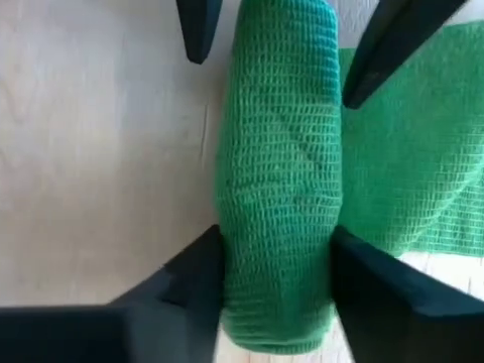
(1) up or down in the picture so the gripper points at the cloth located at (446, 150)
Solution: up
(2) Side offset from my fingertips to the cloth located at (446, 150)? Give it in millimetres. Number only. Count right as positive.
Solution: 57
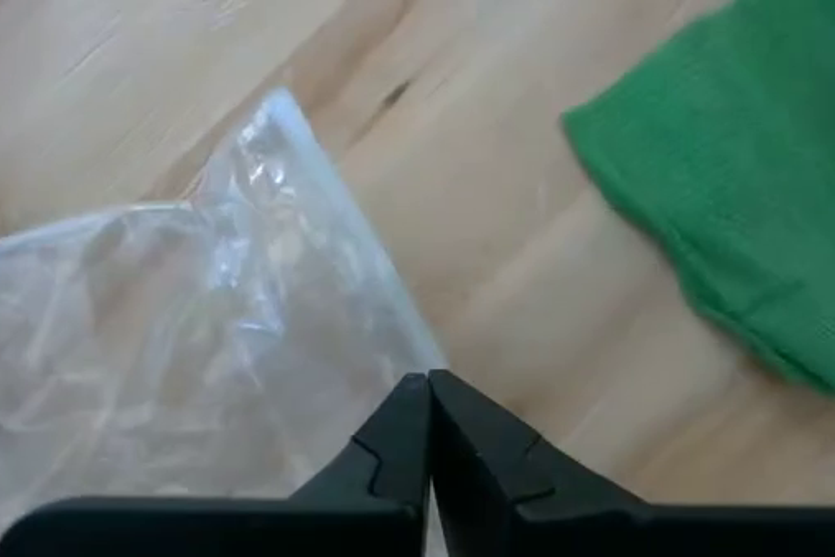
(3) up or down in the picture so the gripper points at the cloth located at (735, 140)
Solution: up
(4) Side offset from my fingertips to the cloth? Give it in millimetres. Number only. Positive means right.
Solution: 93
